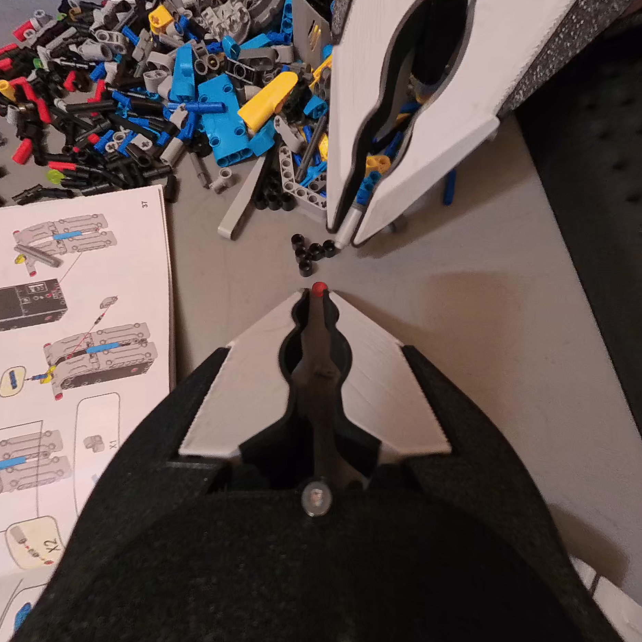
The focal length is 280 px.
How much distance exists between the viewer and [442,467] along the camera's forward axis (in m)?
0.061

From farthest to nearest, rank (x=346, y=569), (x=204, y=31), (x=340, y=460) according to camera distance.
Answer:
(x=204, y=31) > (x=340, y=460) > (x=346, y=569)

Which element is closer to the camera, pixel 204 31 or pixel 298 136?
pixel 298 136

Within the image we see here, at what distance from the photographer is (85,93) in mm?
179

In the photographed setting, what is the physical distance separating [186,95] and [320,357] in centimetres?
17.9

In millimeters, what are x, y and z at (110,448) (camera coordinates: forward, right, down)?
(122, -92, 56)

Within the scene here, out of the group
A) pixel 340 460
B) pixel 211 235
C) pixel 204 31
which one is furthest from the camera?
pixel 204 31

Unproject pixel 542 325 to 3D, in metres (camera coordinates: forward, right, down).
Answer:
(0.156, 0.125, 0.002)

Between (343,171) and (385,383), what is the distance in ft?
0.278

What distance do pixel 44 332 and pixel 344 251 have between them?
0.161 metres

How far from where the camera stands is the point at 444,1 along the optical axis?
9.5 cm

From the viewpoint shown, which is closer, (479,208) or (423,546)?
(423,546)

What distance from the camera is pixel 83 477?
0.390 ft

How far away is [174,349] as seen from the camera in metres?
0.142

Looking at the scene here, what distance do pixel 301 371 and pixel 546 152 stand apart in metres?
0.203

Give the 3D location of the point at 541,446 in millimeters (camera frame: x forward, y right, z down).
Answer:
(142, 113, 64)

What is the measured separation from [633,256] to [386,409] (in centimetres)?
17.7

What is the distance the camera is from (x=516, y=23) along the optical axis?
0.260 feet

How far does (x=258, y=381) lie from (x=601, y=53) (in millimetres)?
289

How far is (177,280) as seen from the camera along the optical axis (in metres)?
0.154

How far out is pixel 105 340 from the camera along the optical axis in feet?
0.452

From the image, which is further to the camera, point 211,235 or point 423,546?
point 211,235

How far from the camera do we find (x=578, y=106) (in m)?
0.167
